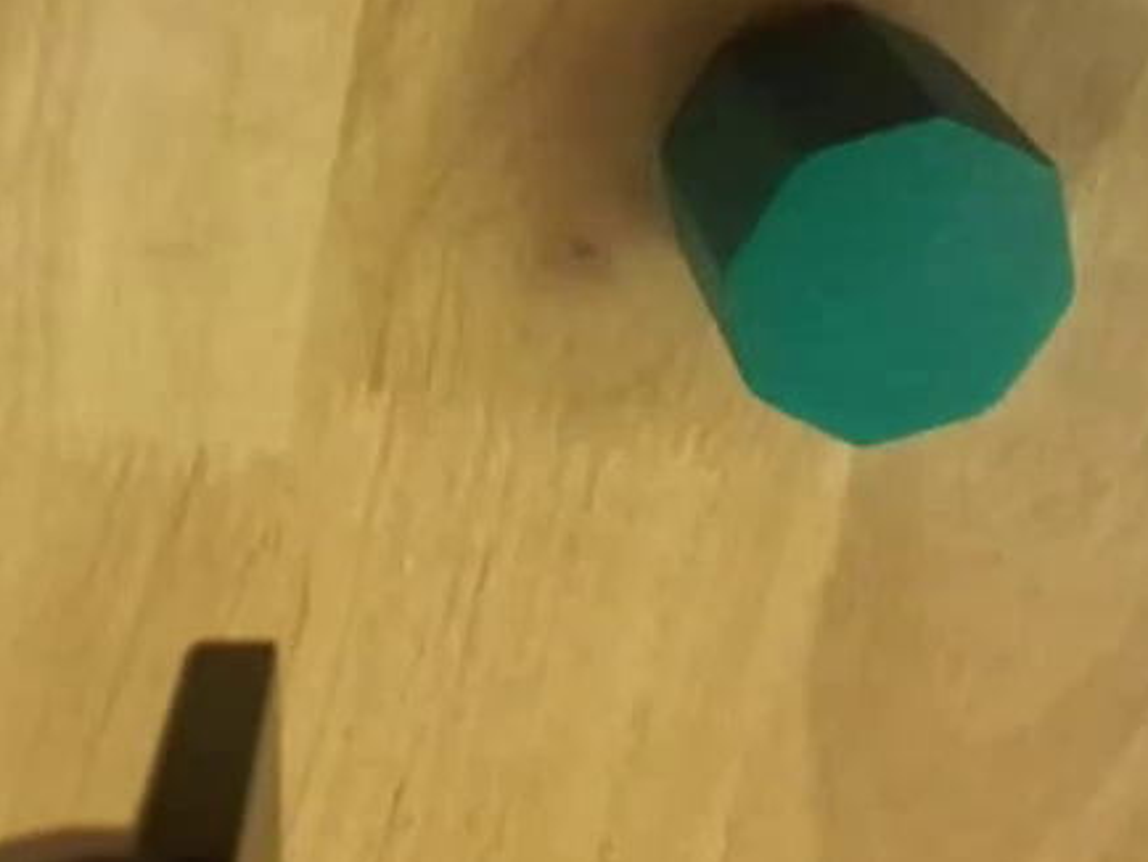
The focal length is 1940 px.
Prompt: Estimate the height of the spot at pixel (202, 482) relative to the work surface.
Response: It's 0.0 inches up.

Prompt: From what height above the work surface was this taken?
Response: It's 8.9 inches up.

